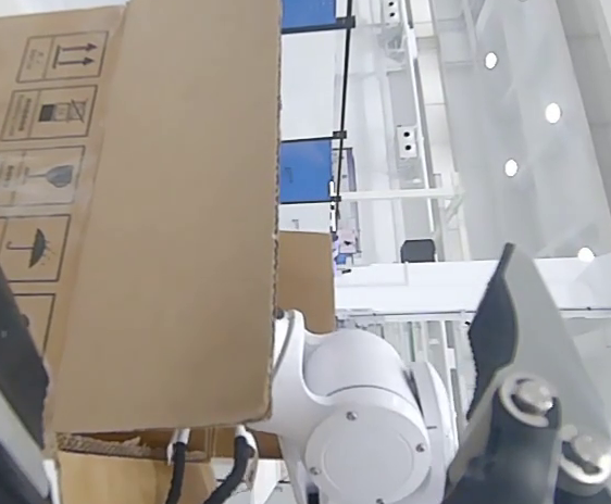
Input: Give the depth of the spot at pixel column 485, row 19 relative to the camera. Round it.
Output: 6.49 meters.
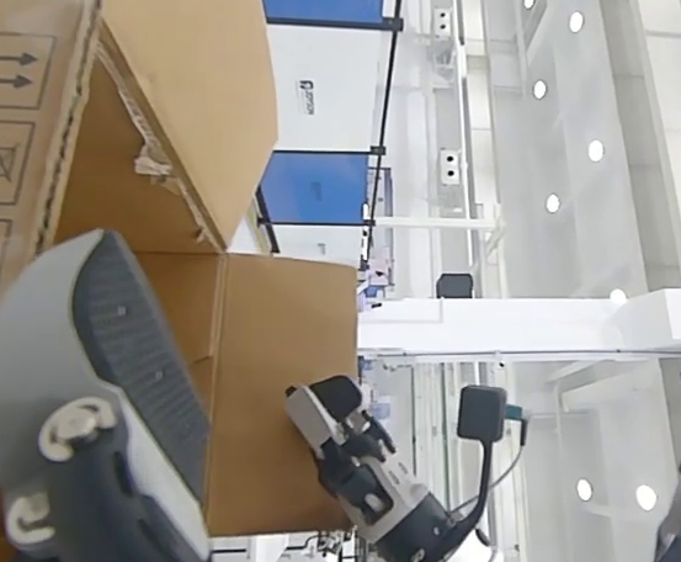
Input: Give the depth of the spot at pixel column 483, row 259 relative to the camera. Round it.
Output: 6.68 meters.
